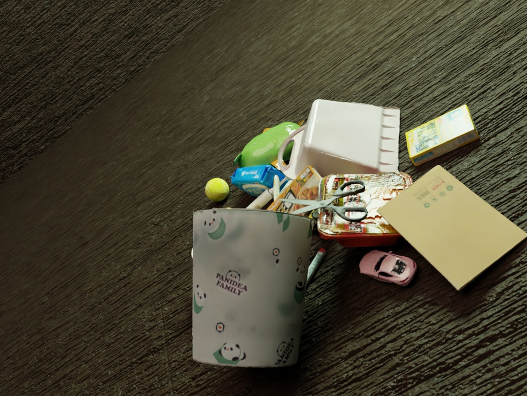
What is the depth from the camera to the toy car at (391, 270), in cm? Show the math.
Opposite edges: (361, 259), (414, 275)
Physical size parallel to the image plane ≈ 10.0 cm
Size in the image = √((414 − 361)² + (275 − 259)²) = 55 px
Focal length ≈ 500 px
Depth = focal length × physical size / size in the image = 500 × 10.0 / 55 = 90.9 cm
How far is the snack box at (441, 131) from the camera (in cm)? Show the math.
Opposite edges: (407, 150), (473, 121)
Physical size parallel to the image plane ≈ 14.8 cm
Size in the image = √((473 − 407)² + (150 − 121)²) = 72 px
Depth = focal length × physical size / size in the image = 500 × 14.8 / 72 = 102.8 cm
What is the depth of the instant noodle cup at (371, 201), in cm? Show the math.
Opposite edges: (320, 183), (412, 183)
Physical size parallel to the image plane ≈ 17.6 cm
Size in the image = 412 − 320 = 92 px
Depth = focal length × physical size / size in the image = 500 × 17.6 / 92 = 95.7 cm
